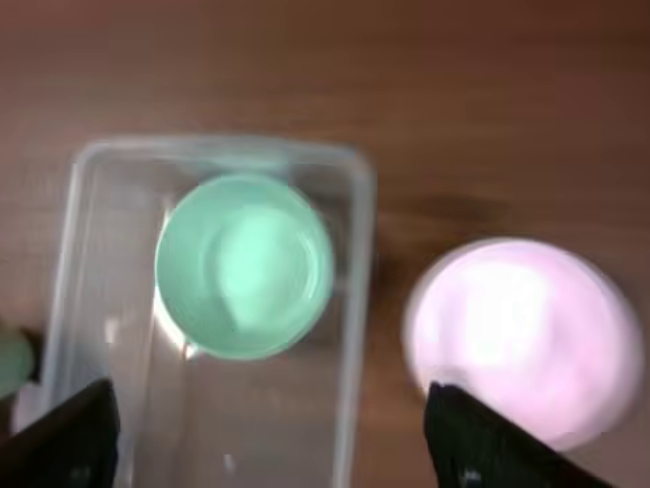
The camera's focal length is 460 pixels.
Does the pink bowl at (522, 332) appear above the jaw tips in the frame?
Yes.
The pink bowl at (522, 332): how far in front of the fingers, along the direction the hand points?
Still 17.9 cm.
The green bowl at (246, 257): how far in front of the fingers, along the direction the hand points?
Still 23.1 cm.
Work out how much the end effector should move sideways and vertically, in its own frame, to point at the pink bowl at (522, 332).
Shift 15.9 cm to the right and 11.5 cm down.
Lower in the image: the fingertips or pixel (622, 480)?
Pixel (622, 480) is lower in the image.
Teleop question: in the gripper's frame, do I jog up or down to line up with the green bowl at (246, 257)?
It's down.
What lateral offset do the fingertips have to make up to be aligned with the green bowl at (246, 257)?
2.9 cm to the left, approximately.
